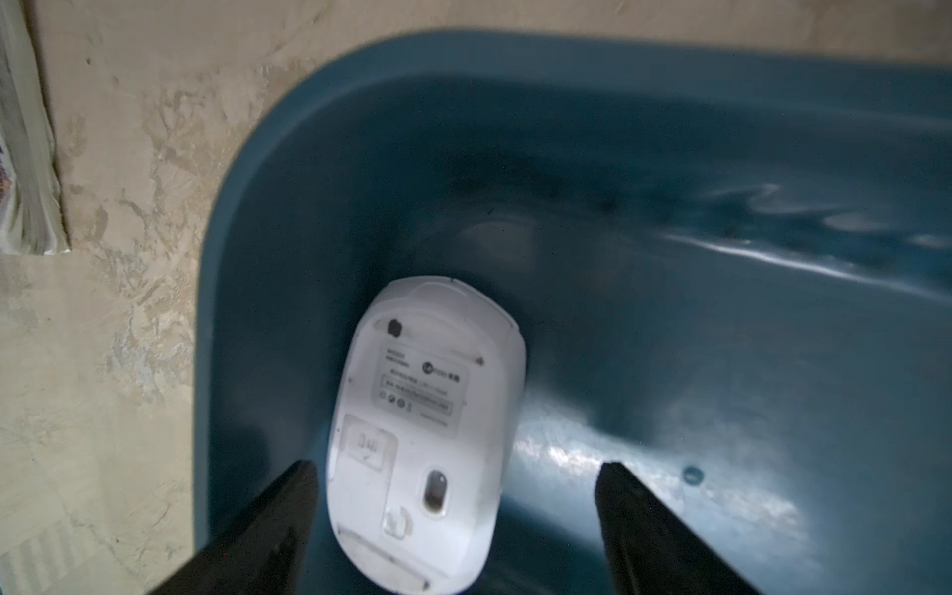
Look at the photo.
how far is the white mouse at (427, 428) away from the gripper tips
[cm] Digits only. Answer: 1.9
